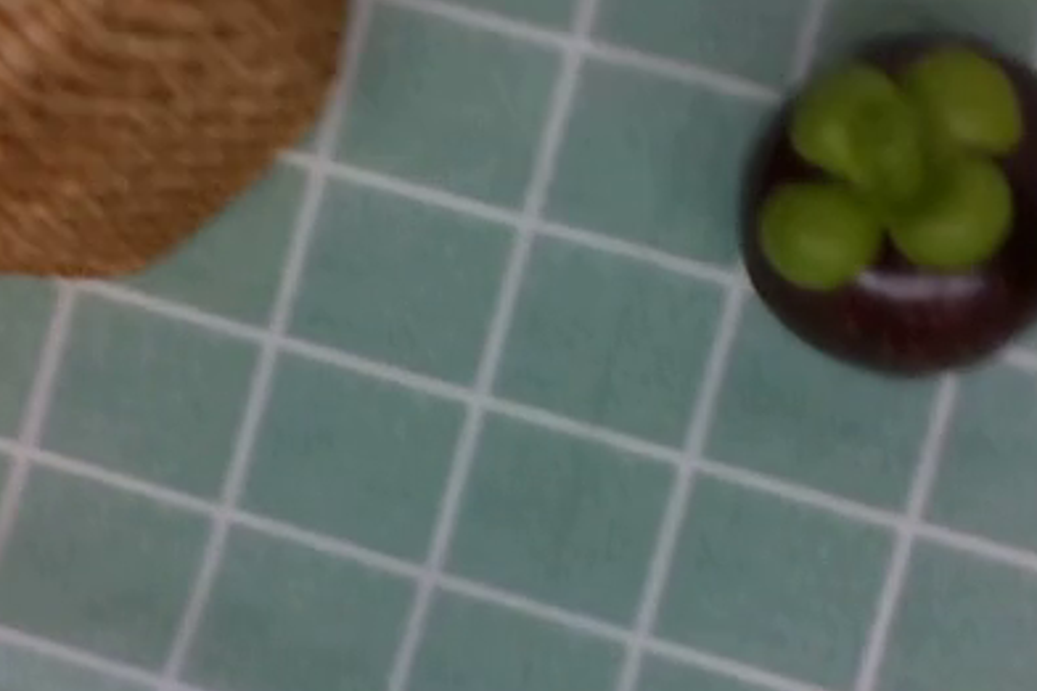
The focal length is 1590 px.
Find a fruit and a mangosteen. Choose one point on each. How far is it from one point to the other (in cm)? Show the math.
Fruit: pixel (821, 236), depth: about 29.2 cm
Mangosteen: pixel (916, 184), depth: about 29.1 cm
Difference in the image plane: about 1.9 cm
Depth difference = 29.2 - 29.1 = 0.1 cm
Total distance = sqrt(difference in the image plane^2 + depth difference^2) = sqrt(1.9^2 + 0.1^2) = 1.9 cm
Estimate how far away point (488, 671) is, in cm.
33.7
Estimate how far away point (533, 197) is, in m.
0.339
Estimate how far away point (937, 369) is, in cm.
30.8
